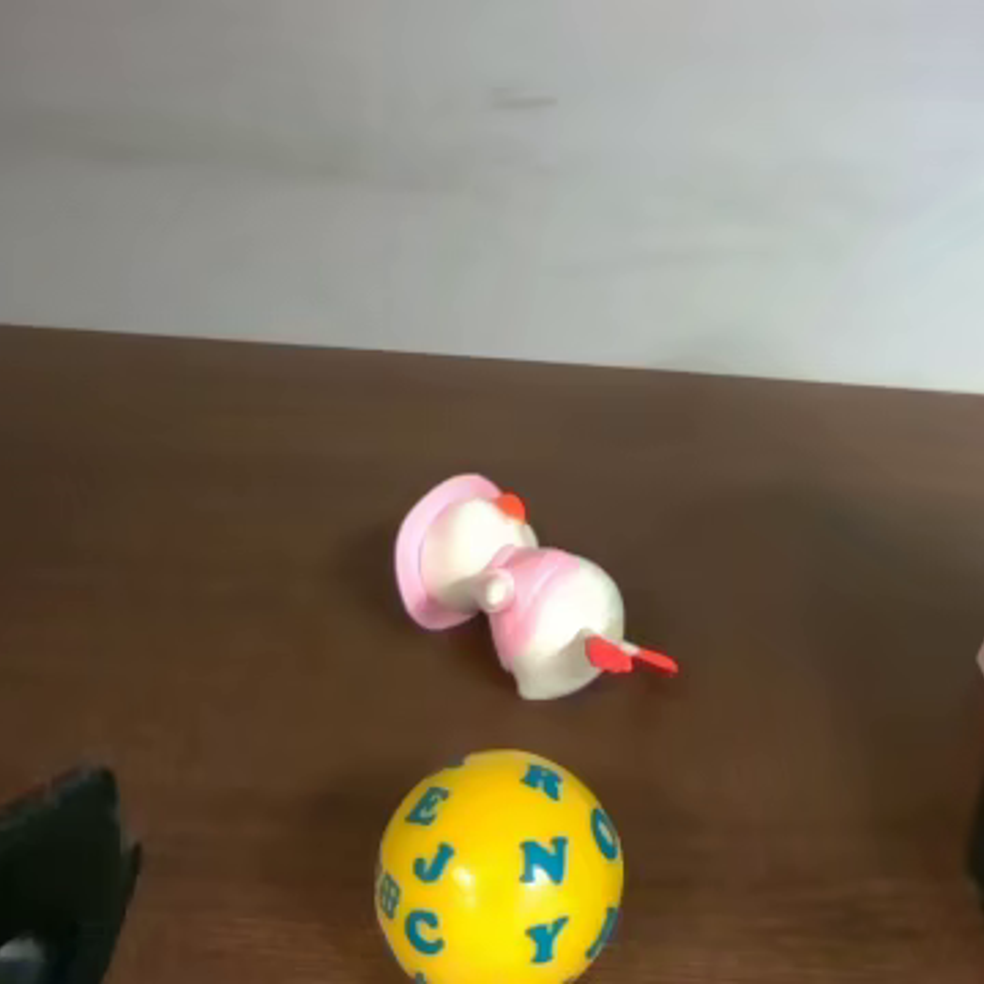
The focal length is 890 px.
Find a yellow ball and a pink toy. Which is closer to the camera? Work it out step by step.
Yellow ball: at (498, 870), depth ~ 21.8 cm
Pink toy: at (476, 564), depth ~ 35.1 cm
Compare the depths: 21.8 < 35.1
Closer: yellow ball
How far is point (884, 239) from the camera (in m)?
0.581
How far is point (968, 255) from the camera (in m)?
0.584
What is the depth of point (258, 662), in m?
0.352
